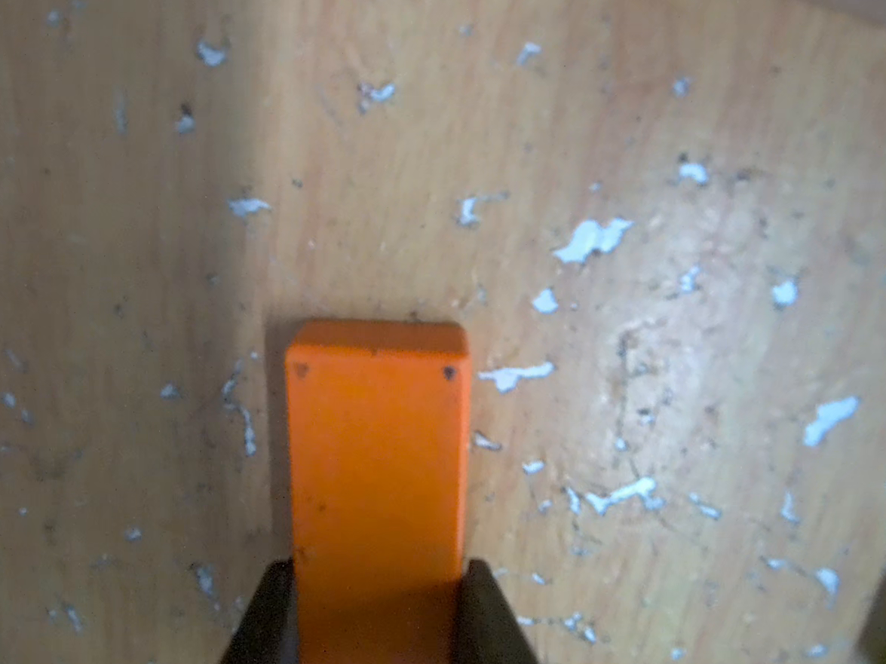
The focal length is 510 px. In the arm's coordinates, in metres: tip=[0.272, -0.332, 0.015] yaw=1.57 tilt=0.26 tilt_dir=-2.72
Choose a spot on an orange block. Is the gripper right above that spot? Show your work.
Orange block: at (378, 470)
Where the gripper would land: (370, 588)
Gap right in the picture ≈ 0.002 m
Gap up in the picture ≈ 0.028 m
Picture right, in the arm's axes = (cos(yaw), sin(yaw)) = (cos(1.57), sin(1.57)) = (0.001, 1.000)
Picture up, in the arm's axes = (-sin(yaw), cos(yaw)) = (-1.000, 0.001)
Move = gap right × picture right + gap up × picture up = 0.002 × (0.001, 1.000) + 0.028 × (-1.000, 0.001) = (-0.028, 0.002) m
Goal = tip + move = (0.272, -0.332) + (-0.028, 0.002) = (0.244, -0.330) m
Length of the move = √((-0.028)² + 0.002²) = 0.028 m
Lined up (within 0.02 m)? 0.028 ≥ 0.02, so no
